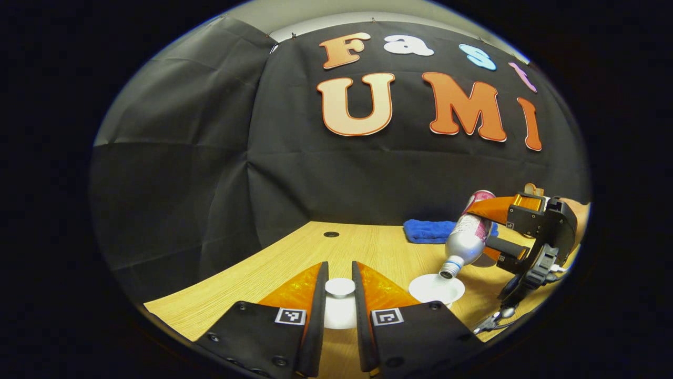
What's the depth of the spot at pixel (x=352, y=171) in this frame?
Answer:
~65.8cm
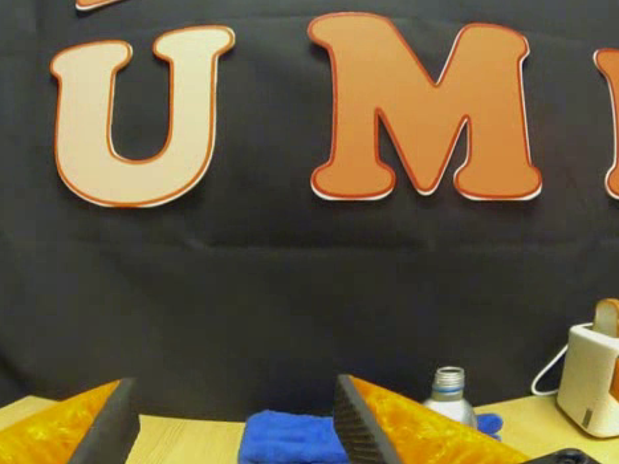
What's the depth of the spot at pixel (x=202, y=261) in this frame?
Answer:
~61.5cm
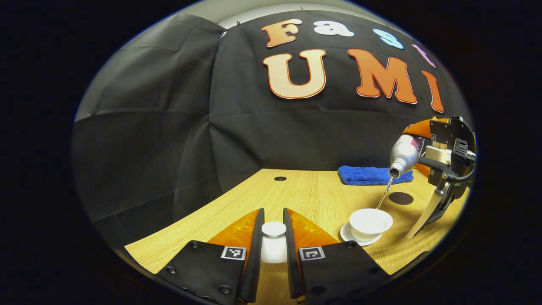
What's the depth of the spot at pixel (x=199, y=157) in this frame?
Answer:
~62.9cm
